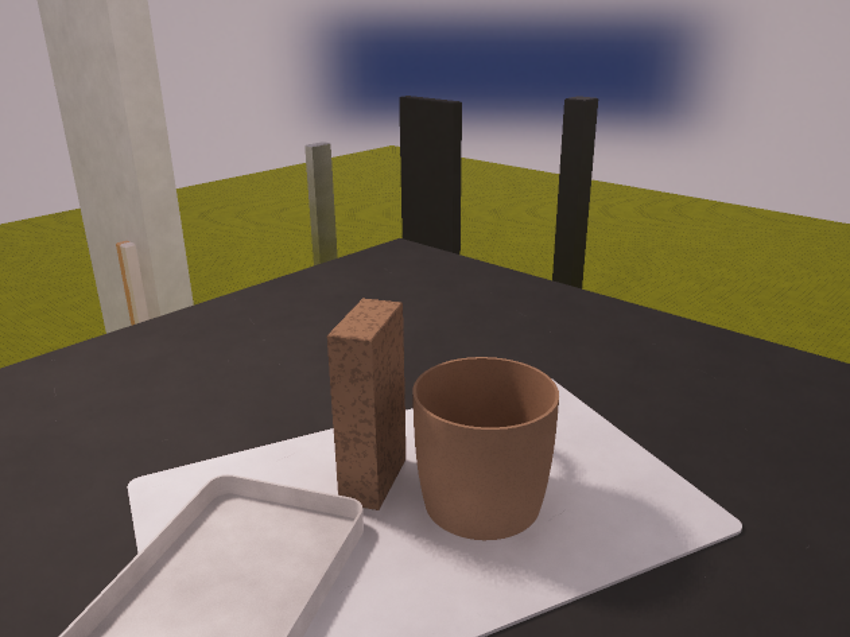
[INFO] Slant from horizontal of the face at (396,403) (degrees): 90 degrees
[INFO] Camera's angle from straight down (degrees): 66 degrees
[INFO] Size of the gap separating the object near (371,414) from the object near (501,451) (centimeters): 1.9 cm
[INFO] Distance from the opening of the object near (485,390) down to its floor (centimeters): 8.8 cm
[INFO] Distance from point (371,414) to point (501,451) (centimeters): 9.0 cm
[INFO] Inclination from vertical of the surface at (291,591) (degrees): 90 degrees
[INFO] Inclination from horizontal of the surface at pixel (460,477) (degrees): 87 degrees
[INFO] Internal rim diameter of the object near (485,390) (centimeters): 9.2 cm
